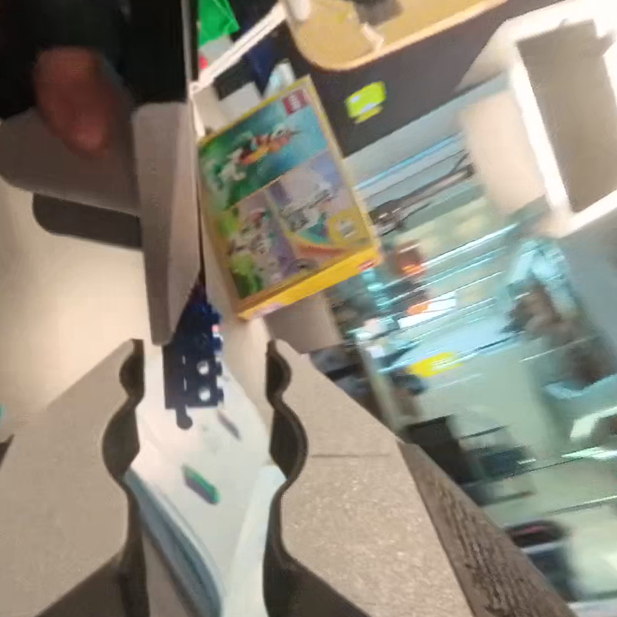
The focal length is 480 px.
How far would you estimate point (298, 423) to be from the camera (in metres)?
0.099

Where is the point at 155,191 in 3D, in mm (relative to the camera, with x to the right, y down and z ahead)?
(-43, -31, 133)

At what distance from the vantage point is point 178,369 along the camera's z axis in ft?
0.459

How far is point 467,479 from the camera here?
313.3cm

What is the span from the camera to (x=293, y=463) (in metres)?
0.098

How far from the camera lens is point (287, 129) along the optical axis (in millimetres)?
505

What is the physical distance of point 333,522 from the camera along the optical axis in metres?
0.075

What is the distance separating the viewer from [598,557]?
5312mm

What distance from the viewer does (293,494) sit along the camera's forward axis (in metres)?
0.079

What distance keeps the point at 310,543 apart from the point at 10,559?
4.5cm

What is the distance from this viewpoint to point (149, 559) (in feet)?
0.630

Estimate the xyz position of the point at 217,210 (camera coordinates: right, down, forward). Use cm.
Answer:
(-9.7, -9.6, 50.3)

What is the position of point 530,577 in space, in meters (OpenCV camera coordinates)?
(0.031, 0.039, 0.072)

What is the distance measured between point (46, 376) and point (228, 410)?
0.160m
